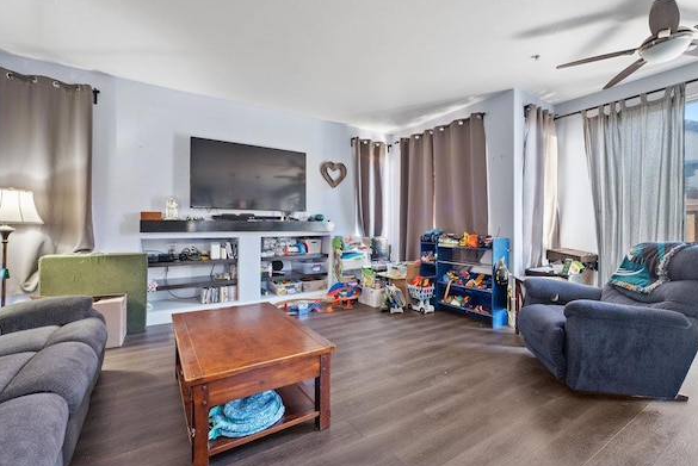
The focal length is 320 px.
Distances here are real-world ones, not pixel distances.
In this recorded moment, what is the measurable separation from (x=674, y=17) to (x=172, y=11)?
3212 mm

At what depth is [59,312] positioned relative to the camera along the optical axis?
2.01 metres

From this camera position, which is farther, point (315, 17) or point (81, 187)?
point (81, 187)

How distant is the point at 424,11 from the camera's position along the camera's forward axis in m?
2.22

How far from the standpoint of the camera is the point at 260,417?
1547mm

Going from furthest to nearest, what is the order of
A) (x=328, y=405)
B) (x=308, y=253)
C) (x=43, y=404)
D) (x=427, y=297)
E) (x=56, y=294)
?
(x=308, y=253), (x=427, y=297), (x=56, y=294), (x=328, y=405), (x=43, y=404)

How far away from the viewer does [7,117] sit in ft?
9.53

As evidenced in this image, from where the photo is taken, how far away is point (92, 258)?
3.01 m

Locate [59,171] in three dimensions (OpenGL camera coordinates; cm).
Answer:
(-271, 58, -309)

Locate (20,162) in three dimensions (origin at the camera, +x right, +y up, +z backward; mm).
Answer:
(-2909, 625, -2948)

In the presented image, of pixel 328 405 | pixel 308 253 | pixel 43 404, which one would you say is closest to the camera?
pixel 43 404

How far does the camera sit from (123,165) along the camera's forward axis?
345 centimetres

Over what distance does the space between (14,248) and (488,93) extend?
16.1 feet

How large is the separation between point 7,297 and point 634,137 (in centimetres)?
614

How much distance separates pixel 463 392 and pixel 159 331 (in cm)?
280

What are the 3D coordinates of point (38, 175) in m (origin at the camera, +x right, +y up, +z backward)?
(-2.82, 0.52, -3.02)

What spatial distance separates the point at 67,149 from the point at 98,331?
220 cm

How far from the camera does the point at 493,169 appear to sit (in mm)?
3652

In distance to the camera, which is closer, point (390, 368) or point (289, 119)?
point (390, 368)

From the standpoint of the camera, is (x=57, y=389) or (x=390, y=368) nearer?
(x=57, y=389)

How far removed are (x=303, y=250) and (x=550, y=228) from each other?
10.3 feet

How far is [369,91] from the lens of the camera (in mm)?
3576

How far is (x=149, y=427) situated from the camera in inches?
66.8
